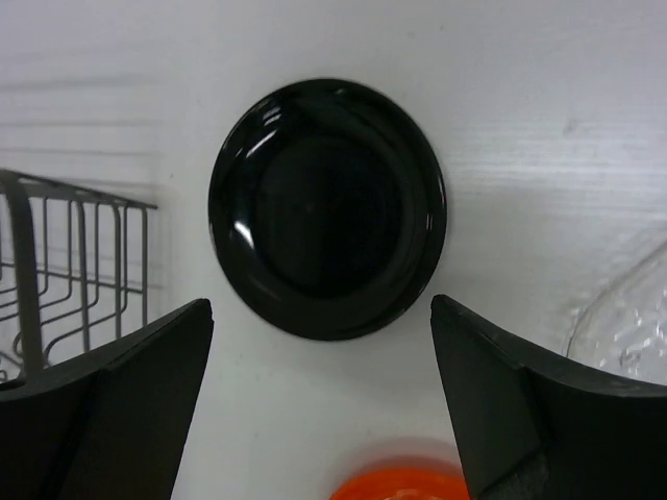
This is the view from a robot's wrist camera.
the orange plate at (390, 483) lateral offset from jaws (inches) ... right by 1.5
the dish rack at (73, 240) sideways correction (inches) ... left by 8.7
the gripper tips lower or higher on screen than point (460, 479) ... higher
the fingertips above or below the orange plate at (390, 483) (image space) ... above
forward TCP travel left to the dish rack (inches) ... 6.1
